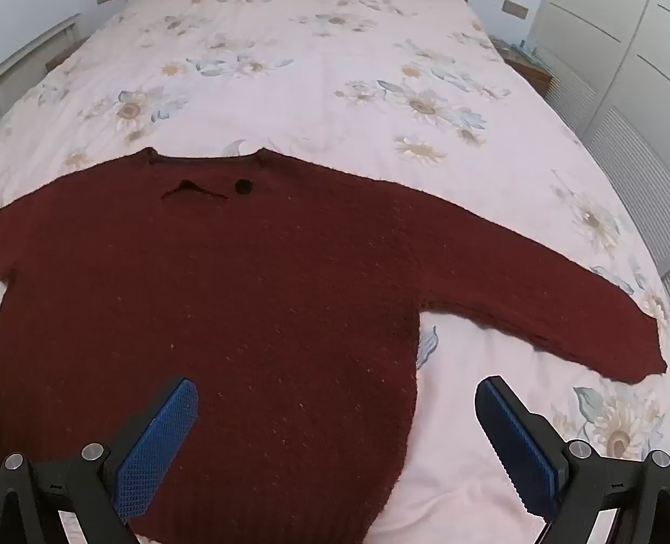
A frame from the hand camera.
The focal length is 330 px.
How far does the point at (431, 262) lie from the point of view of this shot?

34.6 centimeters.

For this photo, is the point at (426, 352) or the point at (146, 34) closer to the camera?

The point at (426, 352).

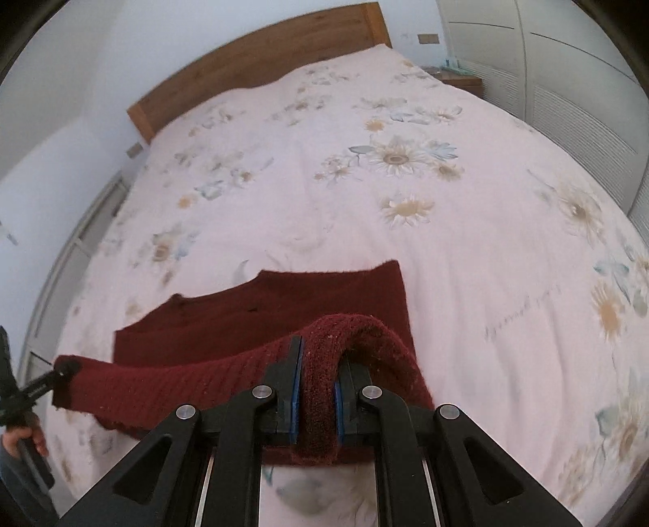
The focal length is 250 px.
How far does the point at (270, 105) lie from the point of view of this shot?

91.5 centimeters.

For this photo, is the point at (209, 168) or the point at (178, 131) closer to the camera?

The point at (209, 168).

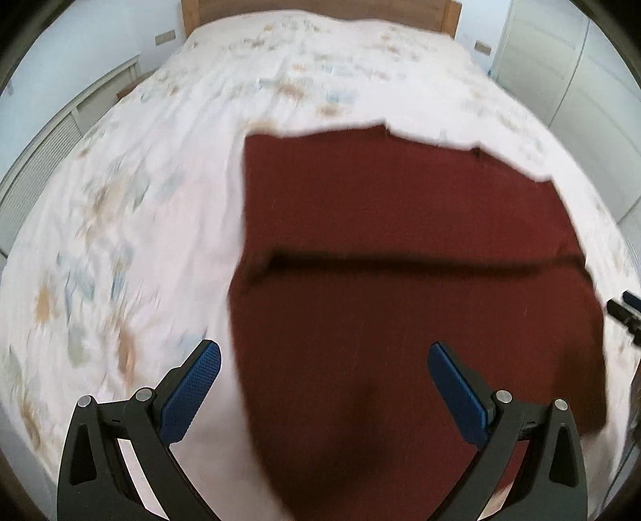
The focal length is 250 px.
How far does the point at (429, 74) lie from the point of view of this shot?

60.0 centimeters.

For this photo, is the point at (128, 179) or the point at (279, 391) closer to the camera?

The point at (279, 391).

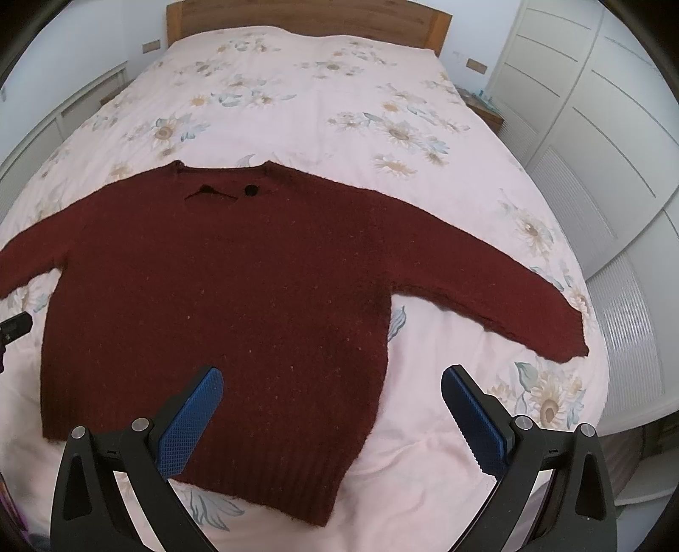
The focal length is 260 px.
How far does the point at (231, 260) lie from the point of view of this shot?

29.8 centimeters.

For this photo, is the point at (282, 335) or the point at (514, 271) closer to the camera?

The point at (282, 335).

